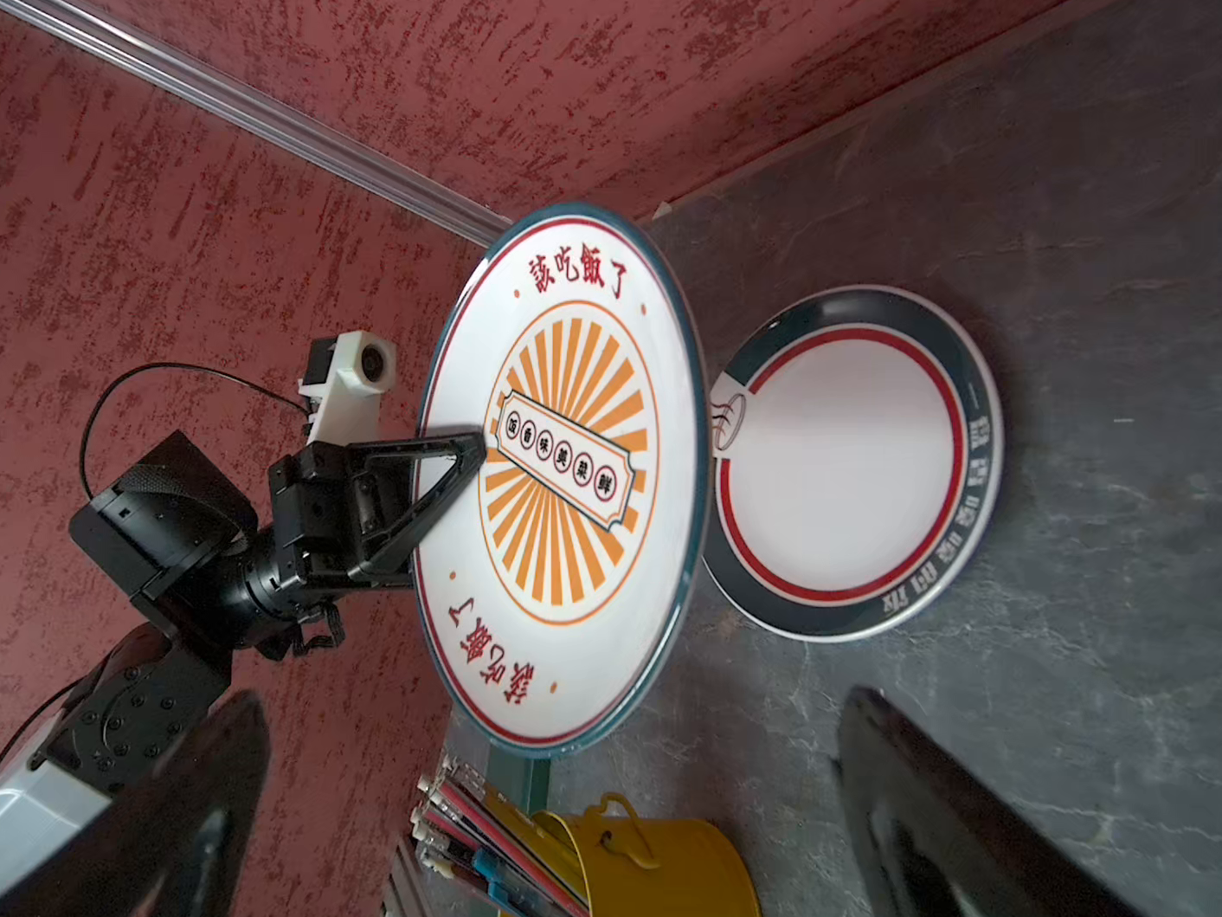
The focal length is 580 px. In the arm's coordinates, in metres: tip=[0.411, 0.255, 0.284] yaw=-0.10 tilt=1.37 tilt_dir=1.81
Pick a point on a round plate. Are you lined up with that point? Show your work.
Round plate: pixel (856, 414)
Where the gripper would land, going straight down: (1195, 828)
Gap right in the image ≈ -0.043 m
Gap up in the image ≈ 0.196 m
Image right, in the arm's axes = (cos(yaw), sin(yaw)) = (cos(-0.10), sin(-0.10)) = (0.995, -0.100)
Image up, in the arm's axes = (-sin(yaw), cos(yaw)) = (0.100, 0.995)
Move = gap right × image right + gap up × image up = -0.043 × (0.995, -0.100) + 0.196 × (0.100, 0.995) = (-0.023, 0.199) m
New position = tip + move = (0.411, 0.255) + (-0.023, 0.199) = (0.388, 0.454) m
Length of the move = √((-0.023)² + 0.199²) = 0.200 m
Lined up (within 0.02 m)? 0.200 ≥ 0.02, so no
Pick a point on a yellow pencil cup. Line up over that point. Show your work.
Yellow pencil cup: pixel (665, 872)
Where the gripper would land, going straight down: (1195, 828)
Gap right in the image ≈ -0.201 m
Gap up in the image ≈ -0.002 m
Image right, in the arm's axes = (cos(yaw), sin(yaw)) = (cos(-0.10), sin(-0.10)) = (0.995, -0.100)
Image up, in the arm's axes = (-sin(yaw), cos(yaw)) = (0.100, 0.995)
Move = gap right × image right + gap up × image up = -0.201 × (0.995, -0.100) + (-0.002) × (0.100, 0.995) = (-0.200, 0.018) m
New position = tip + move = (0.411, 0.255) + (-0.200, 0.018) = (0.211, 0.273) m
Length of the move = √((-0.200)² + 0.018²) = 0.201 m
Lined up already (within 0.02 m)? 0.201 ≥ 0.02, so no
